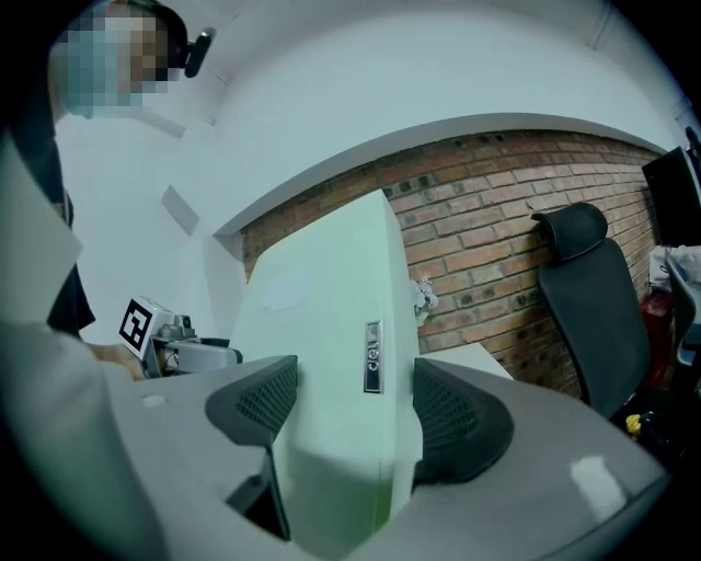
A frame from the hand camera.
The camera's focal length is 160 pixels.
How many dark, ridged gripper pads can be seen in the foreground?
There are two dark gripper pads.

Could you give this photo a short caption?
Gripper view in a brick-walled room

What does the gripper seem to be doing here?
Gripping a pale, box-like object

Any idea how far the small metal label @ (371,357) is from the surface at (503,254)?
579 millimetres.

